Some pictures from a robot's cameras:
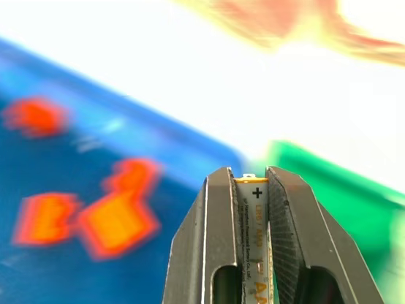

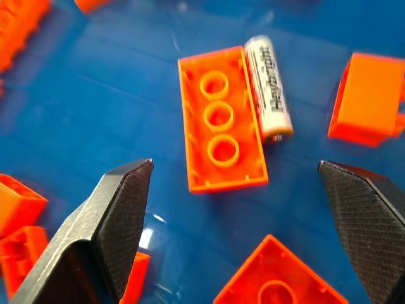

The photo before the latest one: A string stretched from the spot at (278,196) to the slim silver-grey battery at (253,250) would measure 0.9 in.
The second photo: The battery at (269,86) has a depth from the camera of 4.4 in.
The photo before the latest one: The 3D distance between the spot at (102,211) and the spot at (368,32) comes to 14.3 in.
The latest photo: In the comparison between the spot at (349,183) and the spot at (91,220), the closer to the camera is the spot at (91,220).
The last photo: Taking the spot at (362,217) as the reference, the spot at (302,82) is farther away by 2.0 in.
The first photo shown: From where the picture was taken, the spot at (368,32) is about 13.7 in away.
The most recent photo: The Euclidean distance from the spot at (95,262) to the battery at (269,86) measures 3.7 in.
